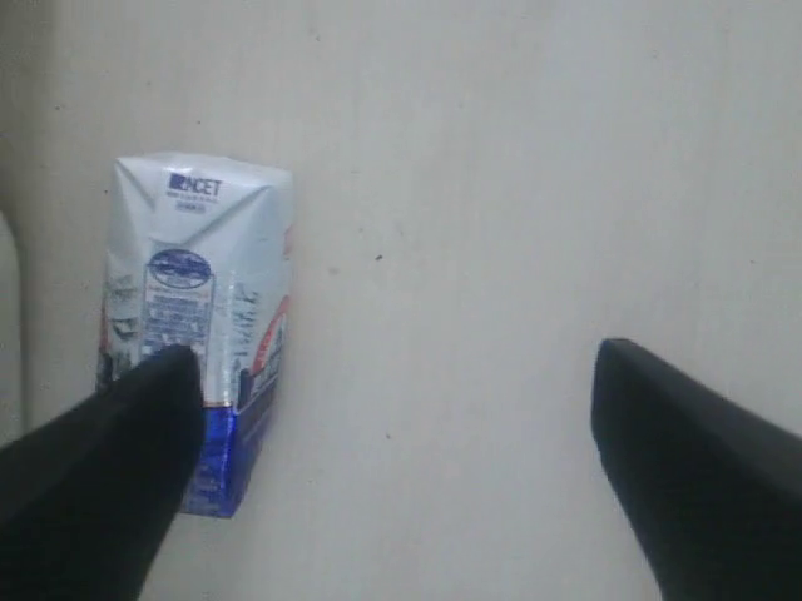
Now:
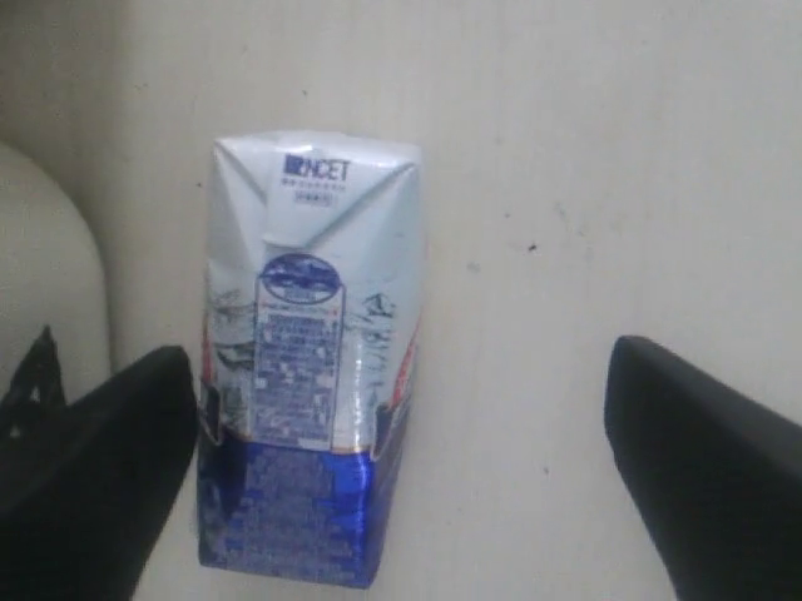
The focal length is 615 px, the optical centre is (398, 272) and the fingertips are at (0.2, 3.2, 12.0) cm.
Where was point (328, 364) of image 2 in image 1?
[200, 336]
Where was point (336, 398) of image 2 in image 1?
[206, 363]
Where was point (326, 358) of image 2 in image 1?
[198, 331]
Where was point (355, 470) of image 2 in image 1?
[221, 420]
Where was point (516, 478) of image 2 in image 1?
[367, 444]
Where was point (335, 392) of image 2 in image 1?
[205, 358]
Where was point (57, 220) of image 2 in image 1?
out of view
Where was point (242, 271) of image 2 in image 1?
[133, 261]
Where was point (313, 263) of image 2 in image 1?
[191, 257]
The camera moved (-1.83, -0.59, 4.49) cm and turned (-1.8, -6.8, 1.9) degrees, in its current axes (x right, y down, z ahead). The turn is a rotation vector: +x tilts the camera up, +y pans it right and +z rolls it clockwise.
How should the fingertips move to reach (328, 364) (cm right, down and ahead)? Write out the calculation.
In image 1: (200, 336)
Lens distortion: small
Without the rotation = (200, 336) rotated by (1.8, 6.8, -1.9) degrees = (280, 320)
Parallax in x = 280 - 328 = -48 px
Pixels from centre = 280 - 398 = -118 px
Depth = (focal length * move right - pixels from centre * move ahead) / parallax = (615 * (-1.83) - (-118) * 4.49) / (-48) = (-1125.45 - (-529.82)) / (-48) = -595.63 / (-48) = 12.4 cm
Right of the camera = (x - centre x) * depth / focal length = (328 - 398) * 12.4 / 615 = -1.4 cm
Down from the camera = (y - centre y) * depth / focal length = (364 - 272) * 12.4 / 615 = 1.9 cm
Offset = (right, down, depth) - fingertips = (-1.4, 1.9, 12.4) - (0.2, 3.2, 12.0) = (-1.6, -1.3, 0.4) cm
Between the fingers? maybe
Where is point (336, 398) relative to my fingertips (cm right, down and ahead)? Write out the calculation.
In image 1: (206, 363)
Lens distortion: small
Without the rotation = (206, 363) rotated by (1.8, 6.8, -1.9) degrees = (287, 346)
Parallax in y = 346 - 398 = -52 px
Pixels from centre = 346 - 272 = 74 px
Depth = (focal length * move down - pixels from centre * move ahead) / parallax = (615 * (-0.59) - 74 * 4.49) / (-52) = (-362.85 - 332.26) / (-52) = -695.11 / (-52) = 13.4 cm
Right of the camera = (x - centre x) * depth / focal length = (336 - 398) * 13.4 / 615 = -1.4 cm
Down from the camera = (y - centre y) * depth / focal length = (398 - 272) * 13.4 / 615 = 2.7 cm
Offset = (right, down, depth) - fingertips = (-1.4, 2.7, 13.4) - (0.2, 3.2, 12.0) = (-1.6, -0.5, 1.4) cm
Between the fingers? no
